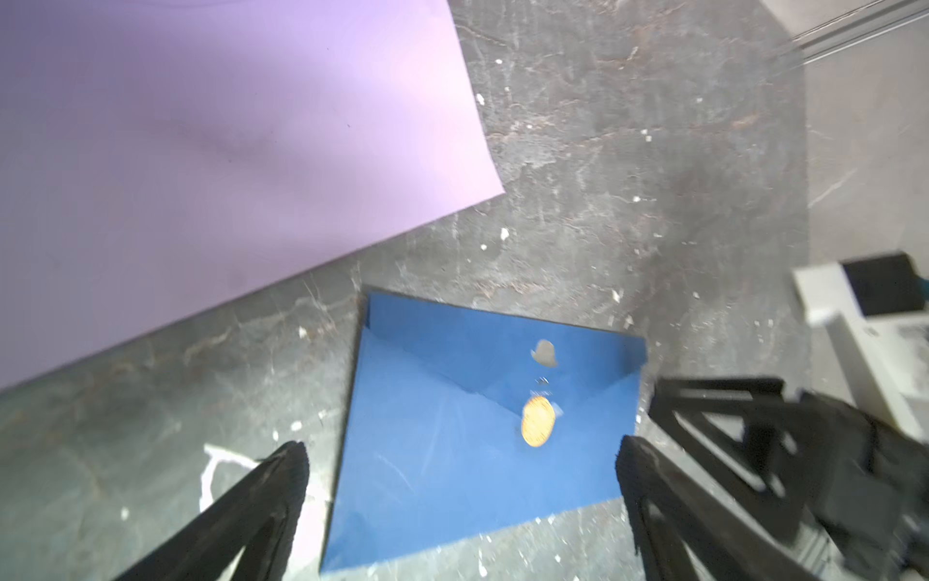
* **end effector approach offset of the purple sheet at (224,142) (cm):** 6
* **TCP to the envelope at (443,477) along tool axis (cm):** 4
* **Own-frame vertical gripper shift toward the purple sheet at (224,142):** up
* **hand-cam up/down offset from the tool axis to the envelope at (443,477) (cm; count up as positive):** -7
